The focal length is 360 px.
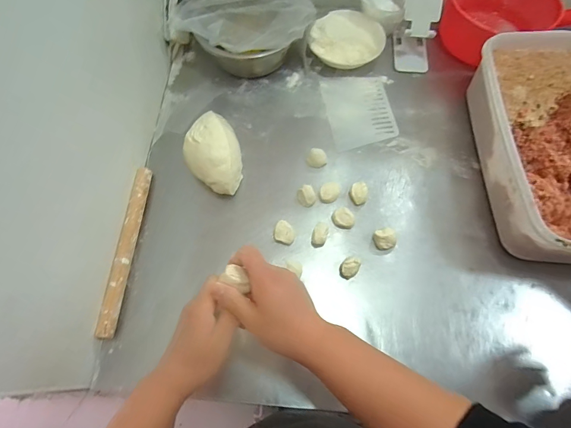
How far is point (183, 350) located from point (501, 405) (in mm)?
418

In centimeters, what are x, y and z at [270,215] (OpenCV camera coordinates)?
(-2.6, 0.2, 58.7)

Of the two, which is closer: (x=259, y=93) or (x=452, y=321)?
(x=452, y=321)

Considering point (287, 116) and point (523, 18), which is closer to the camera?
point (287, 116)

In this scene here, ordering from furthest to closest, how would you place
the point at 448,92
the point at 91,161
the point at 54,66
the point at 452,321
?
the point at 448,92 → the point at 452,321 → the point at 91,161 → the point at 54,66

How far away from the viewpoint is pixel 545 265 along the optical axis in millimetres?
548

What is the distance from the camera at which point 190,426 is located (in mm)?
455

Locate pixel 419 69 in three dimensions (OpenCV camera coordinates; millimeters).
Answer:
(258, -281, 695)

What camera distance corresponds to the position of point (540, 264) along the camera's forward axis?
549 millimetres

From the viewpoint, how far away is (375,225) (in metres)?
0.574

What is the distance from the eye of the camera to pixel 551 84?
587 mm

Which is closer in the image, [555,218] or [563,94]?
[555,218]

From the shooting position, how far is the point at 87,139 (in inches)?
18.30

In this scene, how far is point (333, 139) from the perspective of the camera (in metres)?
0.634

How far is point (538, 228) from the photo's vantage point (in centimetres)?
47.3

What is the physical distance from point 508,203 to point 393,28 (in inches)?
16.76

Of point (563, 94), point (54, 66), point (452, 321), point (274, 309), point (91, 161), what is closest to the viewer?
point (274, 309)

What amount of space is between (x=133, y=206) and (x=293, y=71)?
399 mm

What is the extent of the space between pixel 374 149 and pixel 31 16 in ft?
1.674

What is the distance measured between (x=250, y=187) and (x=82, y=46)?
0.309m

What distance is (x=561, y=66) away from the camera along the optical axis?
1.968 feet

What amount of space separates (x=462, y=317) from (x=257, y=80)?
535mm

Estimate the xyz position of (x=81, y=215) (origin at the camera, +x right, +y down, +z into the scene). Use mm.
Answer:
(-275, 1, 473)
